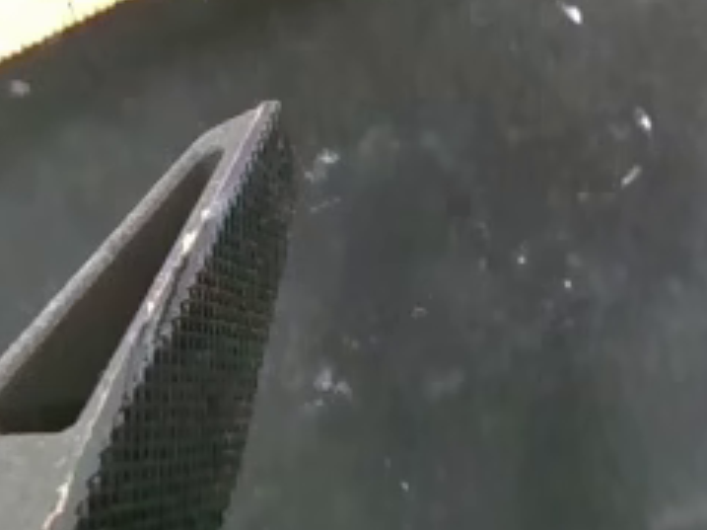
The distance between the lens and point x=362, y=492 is 9.3 in.
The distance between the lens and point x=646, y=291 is 9.5 in.
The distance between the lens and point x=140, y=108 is 10.1 in.
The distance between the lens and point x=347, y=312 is 9.6 in.
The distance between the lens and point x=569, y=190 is 9.8 in.
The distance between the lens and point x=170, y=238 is 4.0 in.
